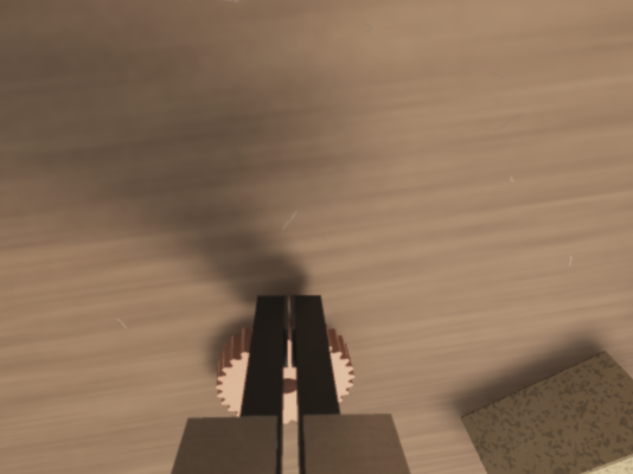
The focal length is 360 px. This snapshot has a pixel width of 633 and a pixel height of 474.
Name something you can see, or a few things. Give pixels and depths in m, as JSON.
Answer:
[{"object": "box", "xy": [590, 440], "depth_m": 0.175}]

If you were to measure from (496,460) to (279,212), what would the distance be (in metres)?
0.172

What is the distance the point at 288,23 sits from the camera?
0.286 feet

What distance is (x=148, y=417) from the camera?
172 mm

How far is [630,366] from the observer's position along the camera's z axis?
206mm

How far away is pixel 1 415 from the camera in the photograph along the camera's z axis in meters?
0.156

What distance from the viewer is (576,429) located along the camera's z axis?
0.180 metres

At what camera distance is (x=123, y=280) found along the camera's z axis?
124mm

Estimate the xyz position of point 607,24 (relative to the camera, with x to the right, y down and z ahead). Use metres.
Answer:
(0.077, -0.057, 0.100)

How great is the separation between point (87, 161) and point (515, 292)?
16.5cm

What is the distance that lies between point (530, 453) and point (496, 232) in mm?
121

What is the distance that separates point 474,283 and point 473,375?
0.214 ft

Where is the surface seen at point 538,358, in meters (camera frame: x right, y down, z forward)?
(0.109, 0.060, 0.189)

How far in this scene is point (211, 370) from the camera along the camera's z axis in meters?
0.158

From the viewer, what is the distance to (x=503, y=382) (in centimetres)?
19.7
